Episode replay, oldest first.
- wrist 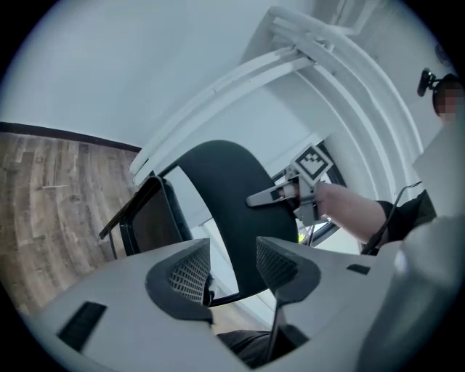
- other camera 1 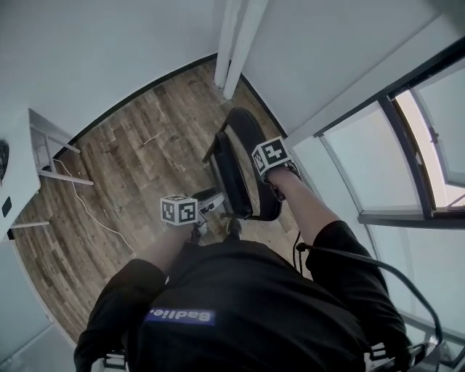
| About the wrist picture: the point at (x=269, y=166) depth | 0.869 meters |
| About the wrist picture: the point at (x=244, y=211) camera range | 0.250 meters |
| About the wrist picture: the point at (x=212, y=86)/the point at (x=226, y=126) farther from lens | The point at (x=226, y=126) |
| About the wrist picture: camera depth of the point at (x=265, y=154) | 0.871 meters |
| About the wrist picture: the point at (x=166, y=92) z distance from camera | 0.753 meters |
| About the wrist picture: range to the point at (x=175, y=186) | 1.089 meters |
